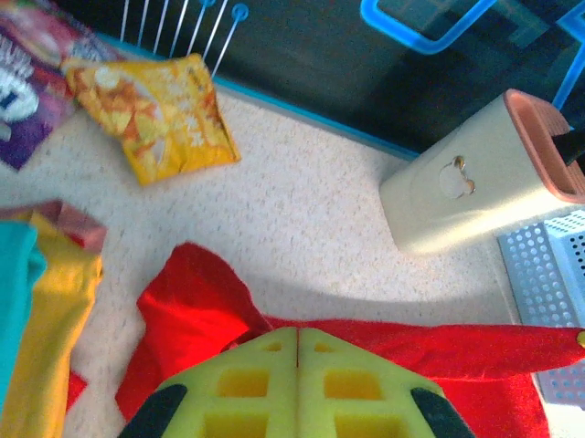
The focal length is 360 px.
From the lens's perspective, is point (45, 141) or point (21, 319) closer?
point (21, 319)

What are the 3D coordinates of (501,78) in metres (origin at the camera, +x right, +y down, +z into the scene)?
(0.287, -0.192, 0.484)

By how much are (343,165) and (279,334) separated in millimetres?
434

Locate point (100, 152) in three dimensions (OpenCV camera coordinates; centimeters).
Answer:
(-18.3, -6.3, 33.6)

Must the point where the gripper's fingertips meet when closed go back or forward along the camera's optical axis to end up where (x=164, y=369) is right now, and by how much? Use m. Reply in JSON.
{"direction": "forward", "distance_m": 0.164}

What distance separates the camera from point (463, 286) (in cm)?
52.6

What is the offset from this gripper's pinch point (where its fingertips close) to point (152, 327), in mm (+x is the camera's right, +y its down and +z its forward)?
(-109, 49, 179)

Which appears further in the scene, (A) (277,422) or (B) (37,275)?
(B) (37,275)

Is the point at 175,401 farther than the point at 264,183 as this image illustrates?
No

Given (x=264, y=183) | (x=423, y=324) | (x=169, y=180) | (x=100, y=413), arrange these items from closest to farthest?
(x=100, y=413) → (x=169, y=180) → (x=264, y=183) → (x=423, y=324)

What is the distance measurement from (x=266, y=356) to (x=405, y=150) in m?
0.58

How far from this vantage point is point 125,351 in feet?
0.93

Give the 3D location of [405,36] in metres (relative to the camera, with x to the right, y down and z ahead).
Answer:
(0.135, -0.218, 0.422)

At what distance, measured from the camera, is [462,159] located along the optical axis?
1.294 feet

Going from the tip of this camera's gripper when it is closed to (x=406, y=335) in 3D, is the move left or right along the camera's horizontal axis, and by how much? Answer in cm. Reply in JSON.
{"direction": "right", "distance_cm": 12.6}

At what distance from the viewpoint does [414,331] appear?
40.7cm

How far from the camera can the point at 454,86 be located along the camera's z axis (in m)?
0.49

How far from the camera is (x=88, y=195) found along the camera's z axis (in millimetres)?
316

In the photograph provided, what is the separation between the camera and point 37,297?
21.0 centimetres

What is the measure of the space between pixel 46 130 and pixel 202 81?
6.46 inches

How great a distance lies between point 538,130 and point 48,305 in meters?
0.47

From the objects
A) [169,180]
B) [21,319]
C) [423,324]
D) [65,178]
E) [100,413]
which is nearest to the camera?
[21,319]

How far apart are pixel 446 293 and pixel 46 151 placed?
0.50 meters

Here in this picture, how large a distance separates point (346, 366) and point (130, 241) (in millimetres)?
293

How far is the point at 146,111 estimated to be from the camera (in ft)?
1.11

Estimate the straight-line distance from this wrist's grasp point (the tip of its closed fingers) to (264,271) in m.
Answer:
0.28

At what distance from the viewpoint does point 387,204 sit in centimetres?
49.8
